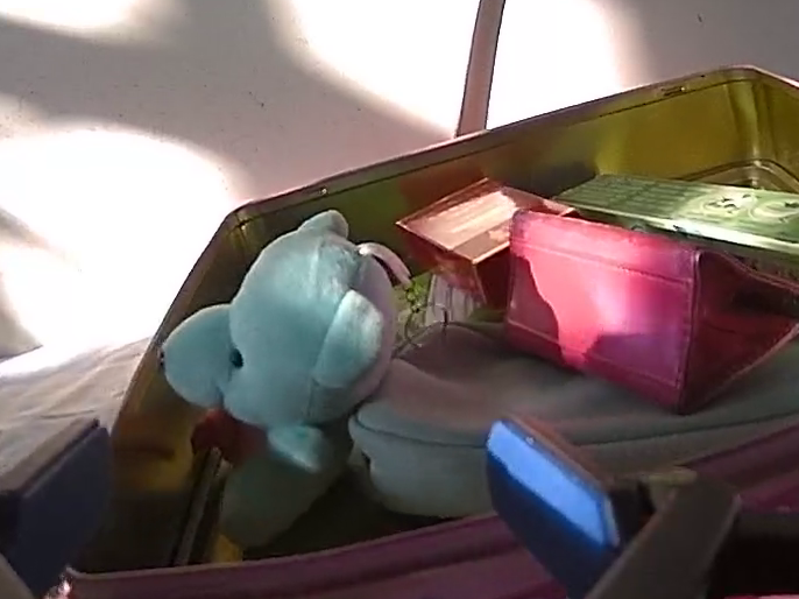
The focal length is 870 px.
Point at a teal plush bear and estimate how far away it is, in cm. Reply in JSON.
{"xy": [302, 343], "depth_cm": 27.0}
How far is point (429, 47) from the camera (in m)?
0.493
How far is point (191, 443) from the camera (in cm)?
31.7
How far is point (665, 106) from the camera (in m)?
0.434
